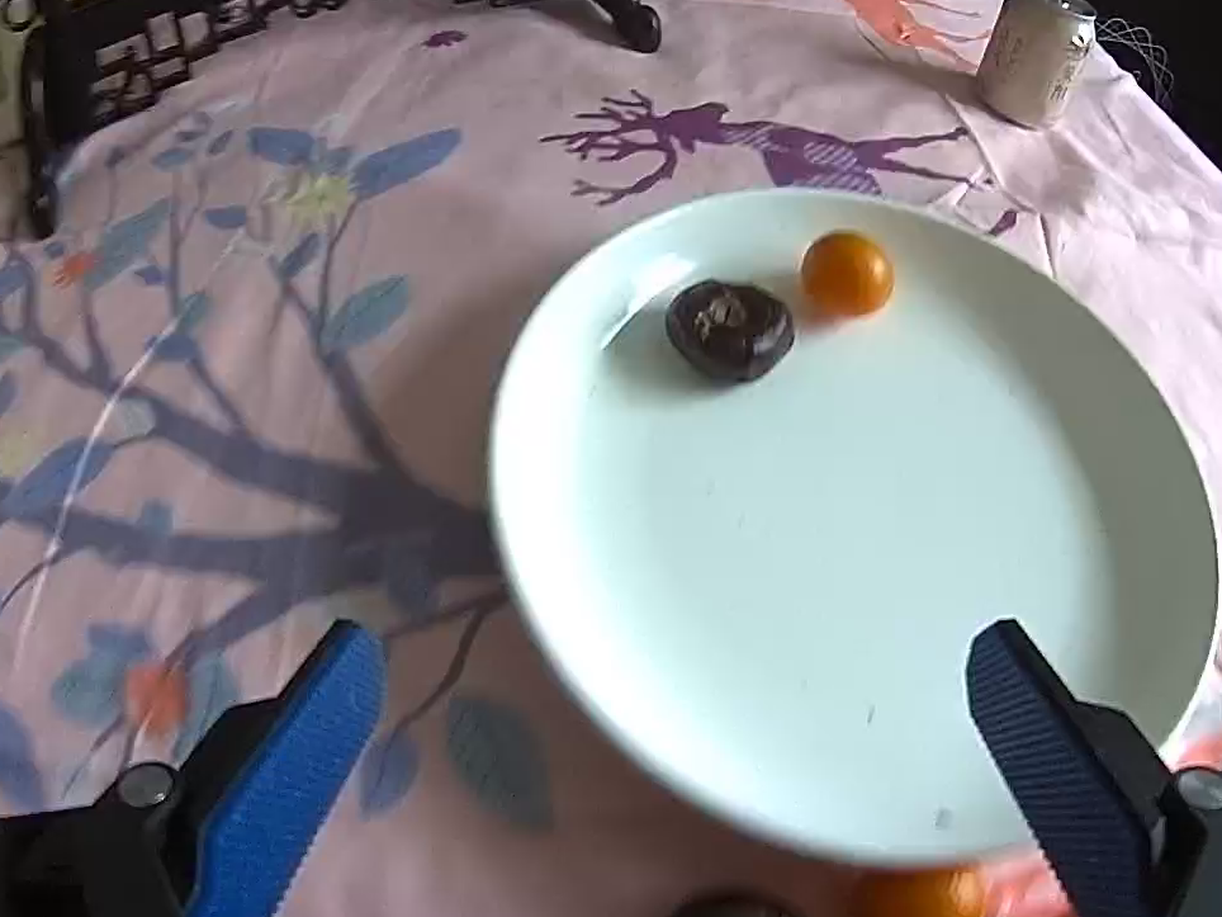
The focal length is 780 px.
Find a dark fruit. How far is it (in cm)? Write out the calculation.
Position in the image: (729, 327)
Edge pixels: (689, 286), (771, 368)
Apparent span = sqrt((771 - 689)^2 + (368 - 286)^2) = 116 px
Physical span: about 4.2 cm
Distance = focal length * physical span / apparent span = 780 * 4.2 / 116 = 28.2 cm
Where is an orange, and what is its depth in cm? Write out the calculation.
Position in the image: (848, 274)
Edge pixels: (797, 276), (894, 276)
Apparent span = 894 - 797 = 97 px
Physical span: about 3.7 cm
Distance = focal length * physical span / apparent span = 780 * 3.7 / 97 = 29.8 cm
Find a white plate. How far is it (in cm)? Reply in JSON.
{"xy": [1116, 492], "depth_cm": 26.5}
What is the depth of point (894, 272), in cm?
31.3
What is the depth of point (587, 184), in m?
0.346
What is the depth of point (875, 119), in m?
0.419
